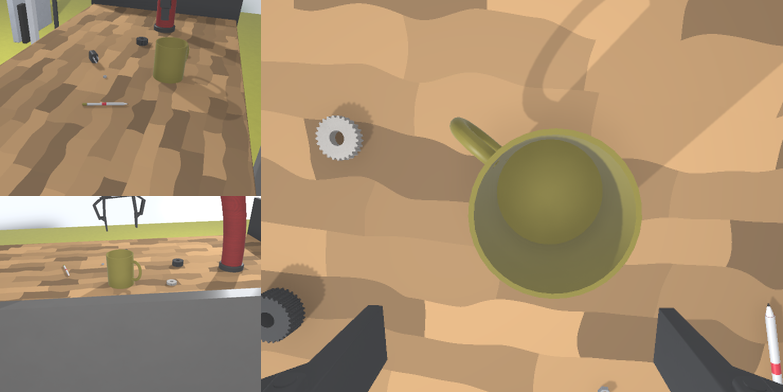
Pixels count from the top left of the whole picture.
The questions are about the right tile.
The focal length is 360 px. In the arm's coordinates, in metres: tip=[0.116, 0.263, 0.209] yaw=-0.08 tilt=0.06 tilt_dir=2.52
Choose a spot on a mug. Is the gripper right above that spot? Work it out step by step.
Mug: at (551, 210)
Spot straight below the gripper: (532, 223)
Gap right in the image ≈ 0.016 m
Gap up in the image ≈ 0.011 m
Image right, in the arm's axes = (cos(yaw), sin(yaw)) = (cos(-0.08), sin(-0.08)) = (0.997, -0.080)
Image up, in the arm's axes = (-sin(yaw), cos(yaw)) = (0.080, 0.997)
Move = gap right × image right + gap up × image up = 0.016 × (0.997, -0.080) + 0.011 × (0.080, 0.997) = (0.017, 0.010) m
New position = tip + move = (0.116, 0.263) + (0.017, 0.010) = (0.133, 0.273) m
Length of the move = √(0.017² + 0.010²) = 0.01972 m
Lined up (within 0.02 m)? 0.01972 < 0.02, so yes
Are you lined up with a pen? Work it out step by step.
Pen: at (772, 345)
Spot straight below the gripper: (532, 223)
Gap right in the image ≈ 0.207 m
Gap up in the image ≈ -0.101 m
Image right, in the arm's axes = (cos(yaw), sin(yaw)) = (cos(-0.08), sin(-0.08)) = (0.997, -0.080)
Image up, in the arm's axes = (-sin(yaw), cos(yaw)) = (0.080, 0.997)
Move = gap right × image right + gap up × image up = 0.207 × (0.997, -0.080) + (-0.101) × (0.080, 0.997) = (0.198, -0.117) m
New position = tip + move = (0.116, 0.263) + (0.198, -0.117) = (0.314, 0.146) m
Length of the move = √(0.198² + (-0.117)²) = 0.230 m
Lined up (within 0.02 m)? 0.230 ≥ 0.02, so no
